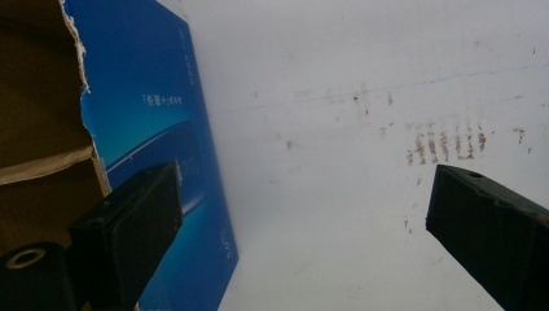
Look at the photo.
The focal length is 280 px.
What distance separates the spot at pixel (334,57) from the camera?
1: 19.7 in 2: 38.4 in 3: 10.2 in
3: 10.2 in
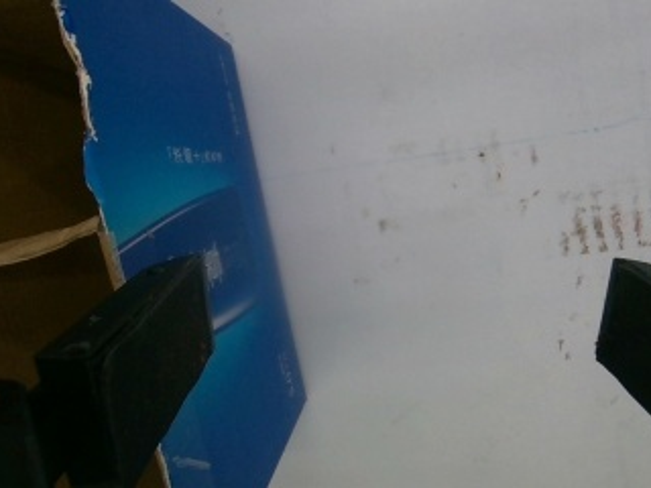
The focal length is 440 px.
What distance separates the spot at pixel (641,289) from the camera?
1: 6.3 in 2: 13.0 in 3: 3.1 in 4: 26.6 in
3: 3.1 in
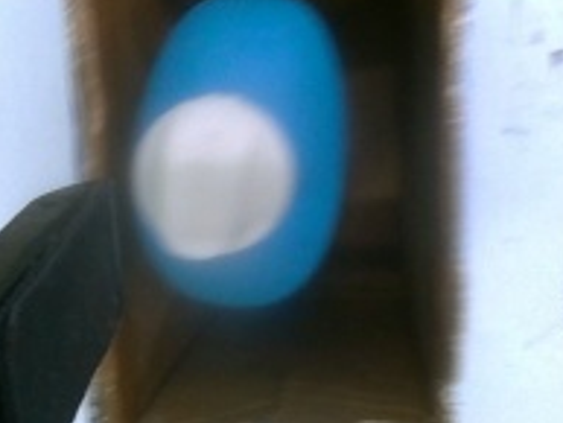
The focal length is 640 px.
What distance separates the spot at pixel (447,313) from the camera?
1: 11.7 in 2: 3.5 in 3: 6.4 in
3: 6.4 in
